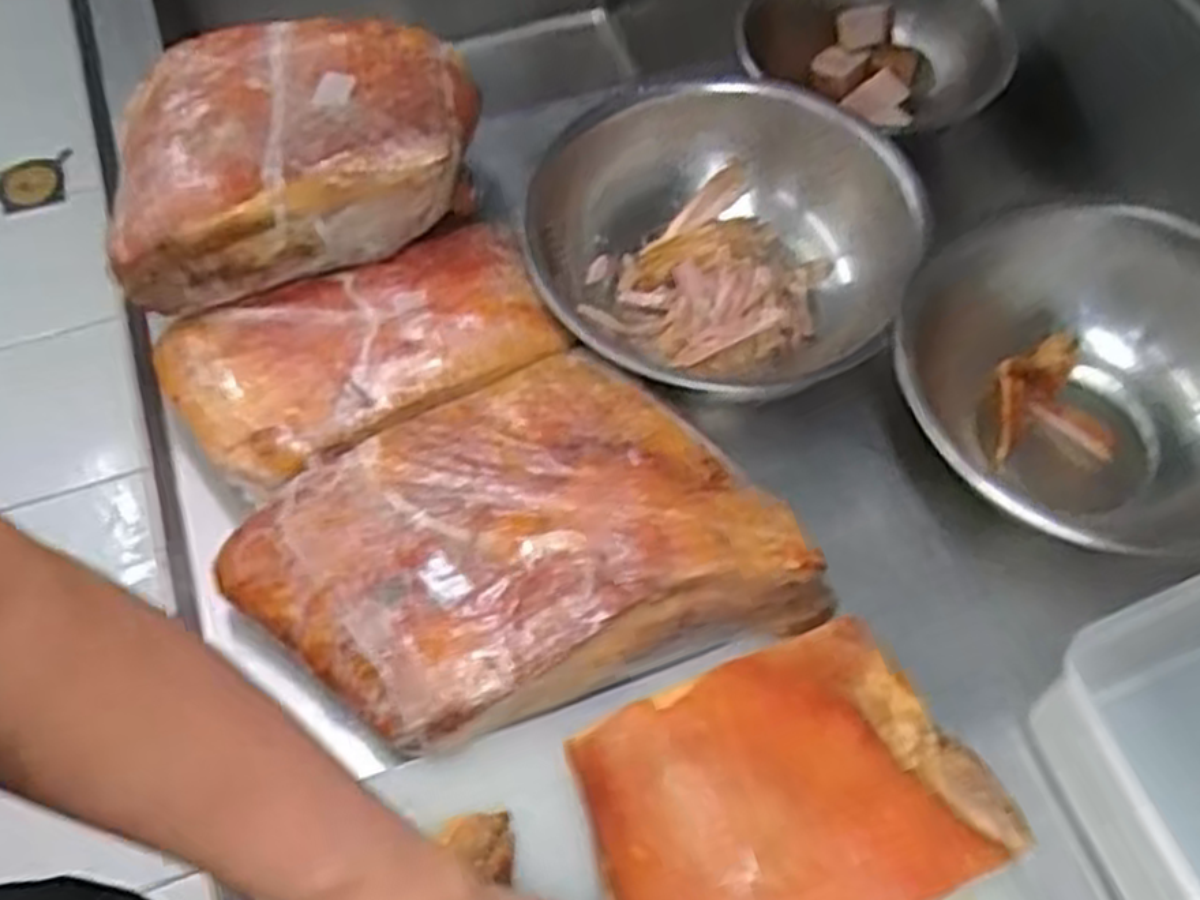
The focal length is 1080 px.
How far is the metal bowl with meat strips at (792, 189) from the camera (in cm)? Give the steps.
Edges: (522, 235), (930, 235)
True size: about 26.0 cm
Size in the image = 930 - 522 = 408 px
Distance = focal length * true size / size in the image = 1080 * 26.0 / 408 = 68.8 cm
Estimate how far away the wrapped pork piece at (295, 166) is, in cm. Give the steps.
Edges: (113, 208), (480, 100)
True size: about 23.5 cm
Size in the image = sqrt((480 - 113)^2 + (208 - 100)^2) = 383 px
Distance = focal length * true size / size in the image = 1080 * 23.5 / 383 = 66.3 cm
